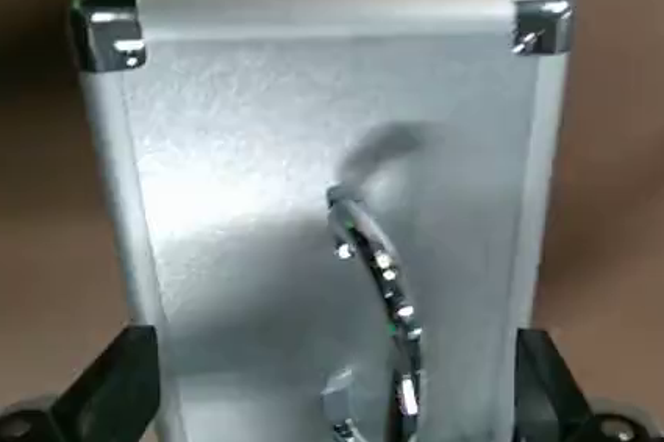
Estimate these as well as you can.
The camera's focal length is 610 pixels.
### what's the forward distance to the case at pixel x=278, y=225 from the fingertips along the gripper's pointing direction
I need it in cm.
5.5 centimeters

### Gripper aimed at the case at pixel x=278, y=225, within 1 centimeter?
no

